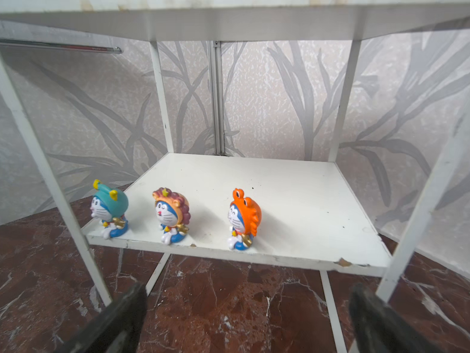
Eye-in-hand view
The separation between the fingertips and the blue hat at 113,197 measures 14.4 cm.
For the fingers to line up with the orange figurine at 245,214, the hand should shift 0.2 cm right.
The approach-axis offset between the TCP and the orange figurine at 245,214 is 6.8 cm.
